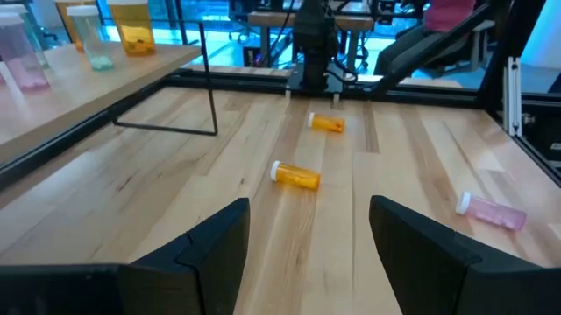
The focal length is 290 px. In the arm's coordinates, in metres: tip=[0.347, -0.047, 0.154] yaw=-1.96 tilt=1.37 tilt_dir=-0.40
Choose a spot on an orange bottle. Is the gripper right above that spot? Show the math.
Orange bottle: pixel (131, 24)
Spot straight below the gripper: below the image
Error right in the image: about -0.198 m
Error up in the image: about 0.298 m
Image right, in the arm's axes = (cos(yaw), sin(yaw)) = (cos(-1.96), sin(-1.96)) = (-0.379, -0.925)
Image up, in the arm's axes = (-sin(yaw), cos(yaw)) = (0.925, -0.379)
Move = error right * image right + error up * image up = -0.198 * (-0.379, -0.925) + 0.298 * (0.925, -0.379) = (0.351, 0.070) m
Goal = tip + move = (0.347, -0.047) + (0.351, 0.070) = (0.698, 0.023) m
Length of the move = sqrt(0.351^2 + 0.070^2) = 0.358 m
Lined up (within 0.02 m)? 0.358 >= 0.02, so no
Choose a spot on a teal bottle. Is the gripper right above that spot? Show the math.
Teal bottle: pixel (88, 35)
Spot straight below the gripper: below the image
Error right in the image: about -0.217 m
Error up in the image: about 0.237 m
Image right, in the arm's axes = (cos(yaw), sin(yaw)) = (cos(-1.96), sin(-1.96)) = (-0.379, -0.925)
Image up, in the arm's axes = (-sin(yaw), cos(yaw)) = (0.925, -0.379)
Move = error right * image right + error up * image up = -0.217 * (-0.379, -0.925) + 0.237 * (0.925, -0.379) = (0.301, 0.111) m
Goal = tip + move = (0.347, -0.047) + (0.301, 0.111) = (0.648, 0.064) m
Length of the move = sqrt(0.301^2 + 0.111^2) = 0.321 m
Lined up (within 0.02 m)? 0.321 >= 0.02, so no
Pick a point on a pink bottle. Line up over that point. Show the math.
Pink bottle: pixel (21, 52)
Spot straight below the gripper: below the image
Error right in the image: about -0.241 m
Error up in the image: about 0.176 m
Image right, in the arm's axes = (cos(yaw), sin(yaw)) = (cos(-1.96), sin(-1.96)) = (-0.379, -0.925)
Image up, in the arm's axes = (-sin(yaw), cos(yaw)) = (0.925, -0.379)
Move = error right * image right + error up * image up = -0.241 * (-0.379, -0.925) + 0.176 * (0.925, -0.379) = (0.254, 0.156) m
Goal = tip + move = (0.347, -0.047) + (0.254, 0.156) = (0.601, 0.109) m
Length of the move = sqrt(0.254^2 + 0.156^2) = 0.298 m
Already lined up (within 0.02 m)? 0.298 >= 0.02, so no
